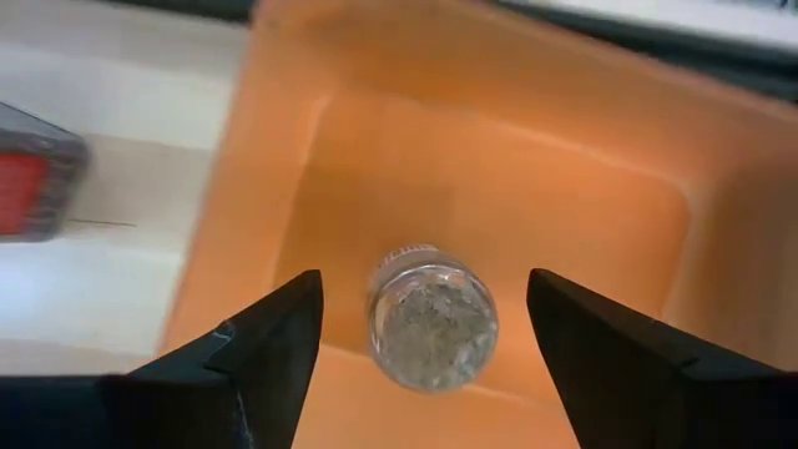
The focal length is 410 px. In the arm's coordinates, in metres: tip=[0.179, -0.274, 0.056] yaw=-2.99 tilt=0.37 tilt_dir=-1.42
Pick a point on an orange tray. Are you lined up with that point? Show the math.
Orange tray: at (500, 162)
Going straight down, the gripper lands at: (434, 286)
Offset right in the picture ~ 0.034 m
Offset up in the picture ~ 0.046 m
Picture right, in the arm's axes = (cos(yaw), sin(yaw)) = (cos(-2.99), sin(-2.99)) = (-0.989, -0.151)
Picture up, in the arm's axes = (-sin(yaw), cos(yaw)) = (0.151, -0.989)
Move = offset right * picture right + offset up * picture up = 0.034 * (-0.989, -0.151) + 0.046 * (0.151, -0.989) = (-0.027, -0.051) m
Goal = tip + move = (0.179, -0.274) + (-0.027, -0.051) = (0.152, -0.325) m
Distance to move = sqrt((-0.027)**2 + (-0.051)**2) = 0.058 m
Lined up (within 0.02 m)? 0.058 >= 0.02, so no
